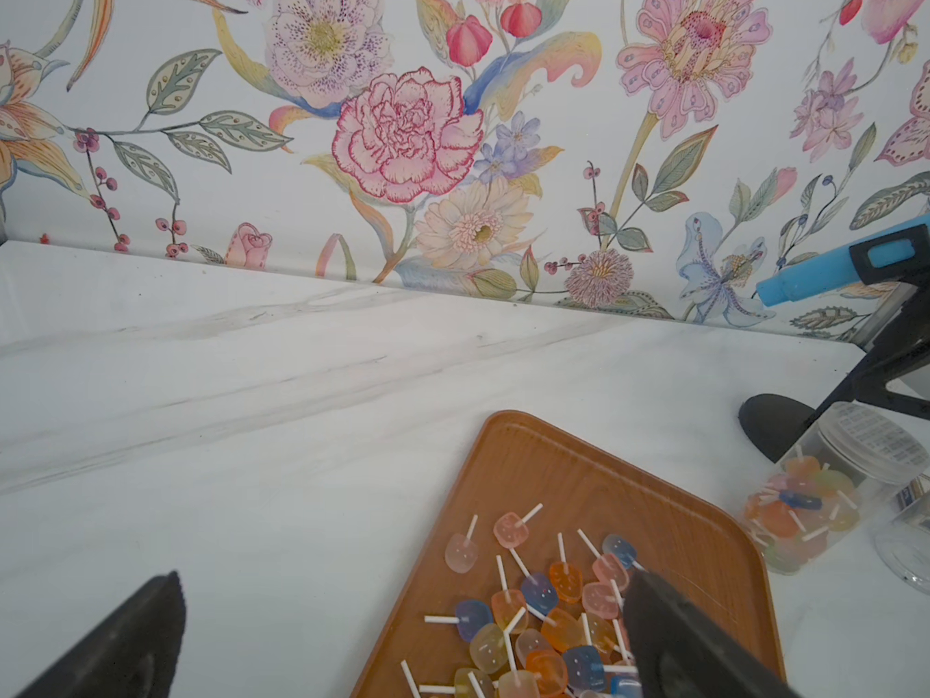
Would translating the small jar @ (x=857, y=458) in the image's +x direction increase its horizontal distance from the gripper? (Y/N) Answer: Y.
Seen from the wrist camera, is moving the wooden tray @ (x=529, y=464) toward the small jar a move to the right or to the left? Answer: Right.
